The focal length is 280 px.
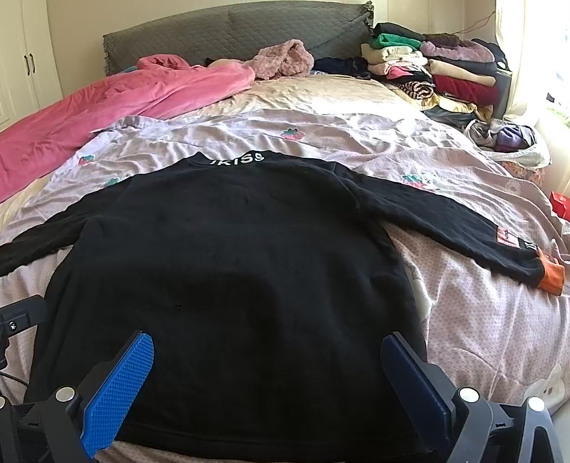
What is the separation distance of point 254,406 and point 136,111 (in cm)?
101.1

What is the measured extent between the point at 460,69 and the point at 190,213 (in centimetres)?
186.6

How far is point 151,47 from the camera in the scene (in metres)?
1.715

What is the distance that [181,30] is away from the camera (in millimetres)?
1676

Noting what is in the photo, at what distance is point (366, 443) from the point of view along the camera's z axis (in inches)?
6.59

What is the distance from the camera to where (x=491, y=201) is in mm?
390

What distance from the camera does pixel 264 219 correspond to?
35.5 centimetres

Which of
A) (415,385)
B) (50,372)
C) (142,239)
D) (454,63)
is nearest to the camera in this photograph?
(415,385)

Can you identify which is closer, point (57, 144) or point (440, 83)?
point (57, 144)

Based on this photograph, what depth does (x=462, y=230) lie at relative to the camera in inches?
12.78

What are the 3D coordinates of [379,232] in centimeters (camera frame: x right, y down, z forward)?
(11.0, 0.0, 31.4)

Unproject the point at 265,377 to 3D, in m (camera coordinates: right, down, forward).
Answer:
(-0.015, 0.116, 0.203)

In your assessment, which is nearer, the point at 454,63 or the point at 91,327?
the point at 91,327

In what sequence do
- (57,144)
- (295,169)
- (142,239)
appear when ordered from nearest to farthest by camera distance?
(142,239)
(295,169)
(57,144)

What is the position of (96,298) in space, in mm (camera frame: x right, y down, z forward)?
(-200, 68, 246)

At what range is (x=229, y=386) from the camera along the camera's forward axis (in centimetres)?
19.9

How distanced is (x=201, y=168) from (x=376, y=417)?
43.7 centimetres

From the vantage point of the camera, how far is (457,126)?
144.8 cm

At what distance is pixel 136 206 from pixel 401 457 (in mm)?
449

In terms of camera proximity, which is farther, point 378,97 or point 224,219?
point 378,97

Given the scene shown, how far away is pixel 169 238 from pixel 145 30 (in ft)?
7.635

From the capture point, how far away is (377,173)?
18.11 inches

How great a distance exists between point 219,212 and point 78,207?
0.273 metres
